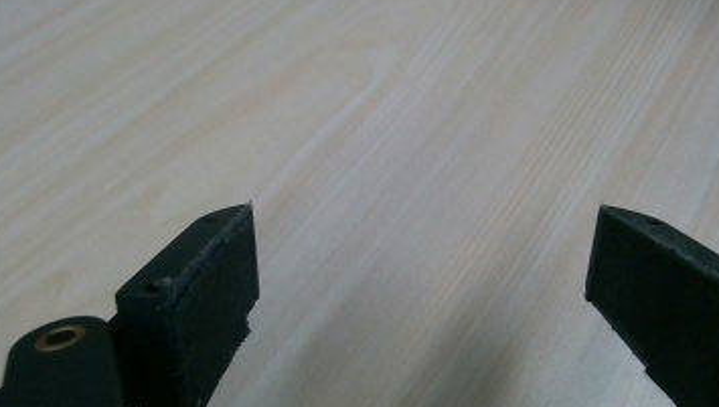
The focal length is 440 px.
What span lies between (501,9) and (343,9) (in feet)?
0.232

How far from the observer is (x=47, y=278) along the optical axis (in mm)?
143

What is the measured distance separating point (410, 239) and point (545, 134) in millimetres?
66

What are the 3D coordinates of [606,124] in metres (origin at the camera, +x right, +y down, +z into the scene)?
(0.092, -0.030, 0.158)

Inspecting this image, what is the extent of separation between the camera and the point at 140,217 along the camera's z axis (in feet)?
0.498

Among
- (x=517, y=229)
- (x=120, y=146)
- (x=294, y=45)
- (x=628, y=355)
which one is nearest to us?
(x=628, y=355)

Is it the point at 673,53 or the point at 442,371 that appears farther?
the point at 673,53

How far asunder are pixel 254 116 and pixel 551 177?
0.366 feet

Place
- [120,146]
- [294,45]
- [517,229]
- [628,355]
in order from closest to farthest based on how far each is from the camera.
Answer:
[628,355], [517,229], [120,146], [294,45]

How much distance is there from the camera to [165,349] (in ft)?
0.219

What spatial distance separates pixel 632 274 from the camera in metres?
0.080

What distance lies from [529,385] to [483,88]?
0.357ft

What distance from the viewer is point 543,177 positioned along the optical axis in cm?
14.9

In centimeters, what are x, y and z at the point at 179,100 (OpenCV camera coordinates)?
(-7.0, -4.1, 17.6)

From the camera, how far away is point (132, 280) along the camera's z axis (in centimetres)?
6.9

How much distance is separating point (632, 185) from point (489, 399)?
0.088 meters

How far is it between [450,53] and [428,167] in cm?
5.7

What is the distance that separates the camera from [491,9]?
192mm

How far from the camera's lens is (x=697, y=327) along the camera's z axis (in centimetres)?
6.6

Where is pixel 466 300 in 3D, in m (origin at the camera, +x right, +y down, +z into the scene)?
(0.032, 0.029, 0.131)

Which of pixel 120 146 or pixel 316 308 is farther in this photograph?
pixel 120 146

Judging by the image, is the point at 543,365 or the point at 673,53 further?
the point at 673,53

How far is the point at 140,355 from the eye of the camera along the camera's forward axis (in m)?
0.067
